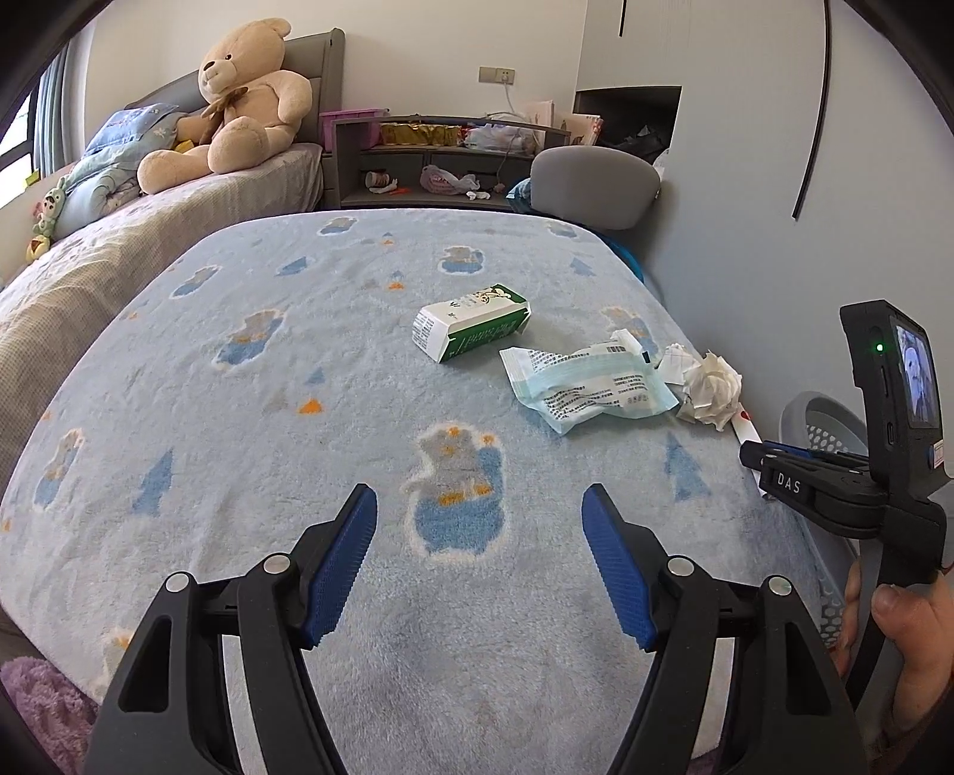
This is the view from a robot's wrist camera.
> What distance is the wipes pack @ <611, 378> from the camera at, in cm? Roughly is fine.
22
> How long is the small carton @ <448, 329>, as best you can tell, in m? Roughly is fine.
0.09
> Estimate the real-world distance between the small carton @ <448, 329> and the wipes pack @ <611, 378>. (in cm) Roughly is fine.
11
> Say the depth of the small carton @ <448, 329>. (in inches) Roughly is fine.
9
